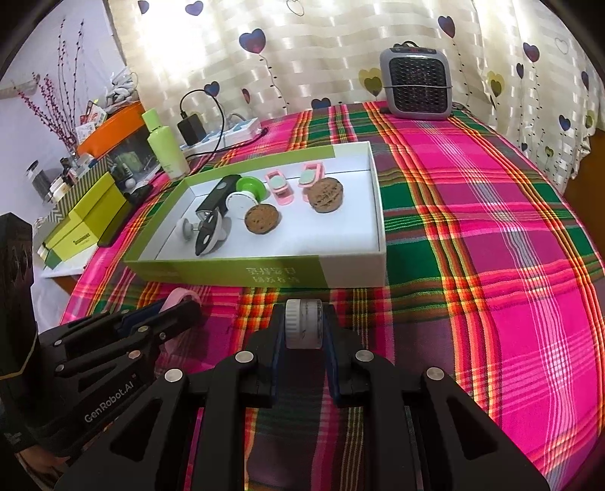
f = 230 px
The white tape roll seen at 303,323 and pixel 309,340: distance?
11 millimeters
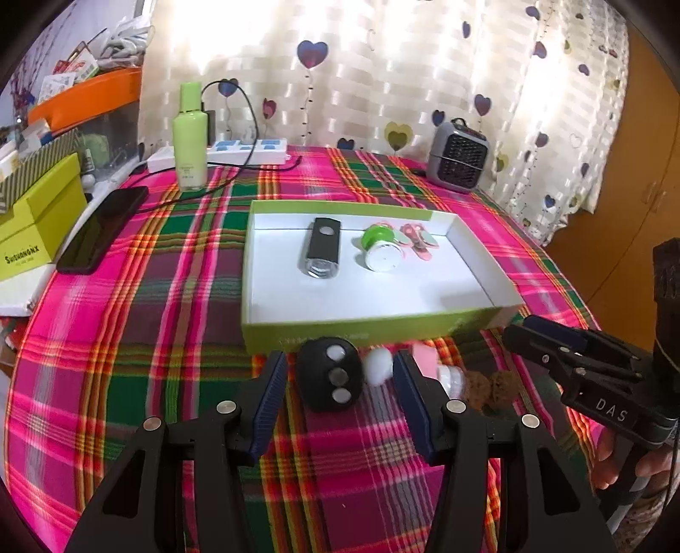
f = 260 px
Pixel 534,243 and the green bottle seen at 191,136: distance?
580 millimeters
